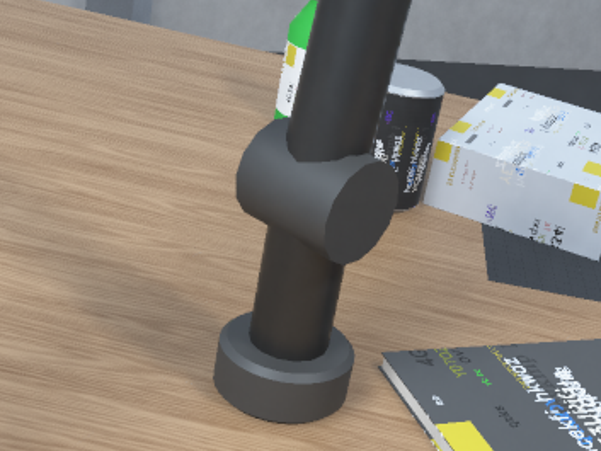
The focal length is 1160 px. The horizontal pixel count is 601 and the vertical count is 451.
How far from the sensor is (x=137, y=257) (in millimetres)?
831

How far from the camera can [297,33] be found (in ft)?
3.519

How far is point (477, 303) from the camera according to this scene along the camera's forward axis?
0.853 metres

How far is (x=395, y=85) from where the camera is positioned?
930 millimetres

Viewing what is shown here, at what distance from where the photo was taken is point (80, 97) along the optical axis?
3.587 ft

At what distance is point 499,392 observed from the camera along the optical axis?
0.722 meters

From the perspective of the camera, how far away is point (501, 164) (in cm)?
96.4

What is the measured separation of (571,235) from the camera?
96.0 cm

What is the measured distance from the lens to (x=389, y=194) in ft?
2.118
